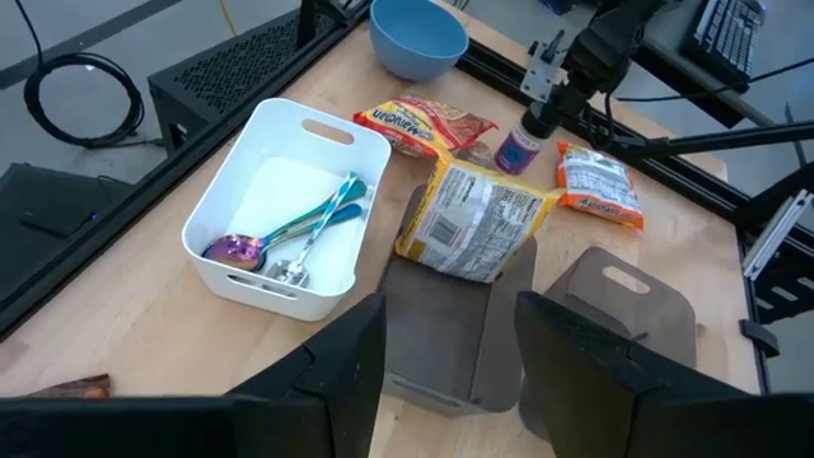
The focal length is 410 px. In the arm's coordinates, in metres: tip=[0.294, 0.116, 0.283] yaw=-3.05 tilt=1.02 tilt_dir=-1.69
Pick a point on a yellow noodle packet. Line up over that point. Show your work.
Yellow noodle packet: at (477, 223)
Going straight down, the gripper lands: below the image
Error right in the image: about 0.117 m
Error up in the image: about 0.191 m
Image right, in the arm's axes = (cos(yaw), sin(yaw)) = (cos(-3.05), sin(-3.05)) = (-0.996, -0.091)
Image up, in the arm's axes = (-sin(yaw), cos(yaw)) = (0.091, -0.996)
Move = error right * image right + error up * image up = 0.117 * (-0.996, -0.091) + 0.191 * (0.091, -0.996) = (-0.099, -0.201) m
Target = tip + move = (0.294, 0.116) + (-0.099, -0.201) = (0.195, -0.085) m
Distance to move = sqrt((-0.099)^2 + (-0.201)^2) = 0.224 m
Lined up before the move (within 0.02 m)? 0.224 >= 0.02, so no
